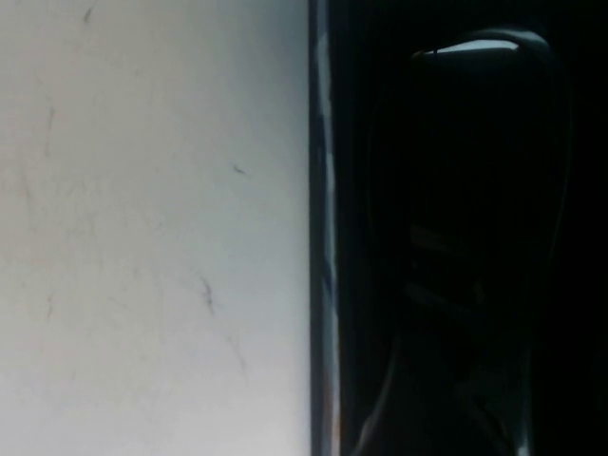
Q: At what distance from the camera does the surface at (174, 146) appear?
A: 14.1 centimeters
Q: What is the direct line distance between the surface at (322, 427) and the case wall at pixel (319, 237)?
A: 5.2 centimeters
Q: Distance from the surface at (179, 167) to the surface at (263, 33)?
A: 3.8 centimeters
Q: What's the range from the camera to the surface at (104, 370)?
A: 15.1 centimeters
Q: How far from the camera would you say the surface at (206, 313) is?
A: 15.0 centimeters
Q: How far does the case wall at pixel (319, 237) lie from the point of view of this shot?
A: 14.7 centimeters
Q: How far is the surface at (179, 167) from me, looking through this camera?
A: 14.2 centimeters
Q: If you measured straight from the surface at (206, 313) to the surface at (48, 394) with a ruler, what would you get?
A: 4.7 centimeters
